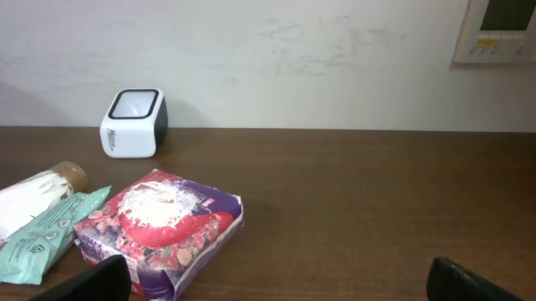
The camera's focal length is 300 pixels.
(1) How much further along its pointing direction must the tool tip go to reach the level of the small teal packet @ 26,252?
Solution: 14.3 cm
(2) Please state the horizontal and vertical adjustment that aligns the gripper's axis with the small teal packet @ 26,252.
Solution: 23.5 cm left / 12.1 cm down
